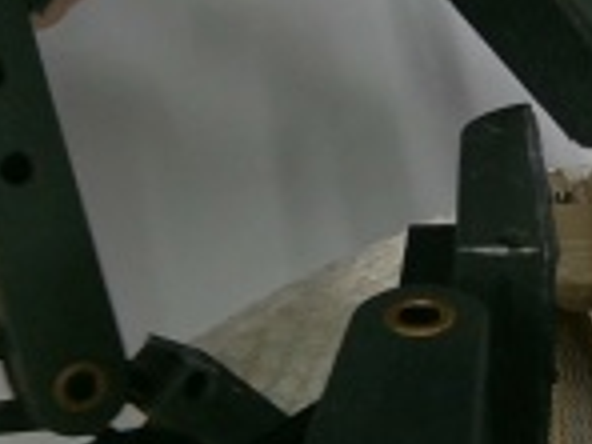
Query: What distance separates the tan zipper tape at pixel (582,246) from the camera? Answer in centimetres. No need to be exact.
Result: 9 centimetres.
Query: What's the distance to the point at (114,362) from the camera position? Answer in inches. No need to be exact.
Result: 4 inches.
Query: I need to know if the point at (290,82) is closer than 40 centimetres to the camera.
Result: Yes.
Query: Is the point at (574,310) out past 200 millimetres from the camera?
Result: No.
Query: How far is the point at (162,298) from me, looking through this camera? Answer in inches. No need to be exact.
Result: 7 inches.
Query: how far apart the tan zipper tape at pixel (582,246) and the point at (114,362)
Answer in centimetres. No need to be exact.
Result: 5 centimetres.
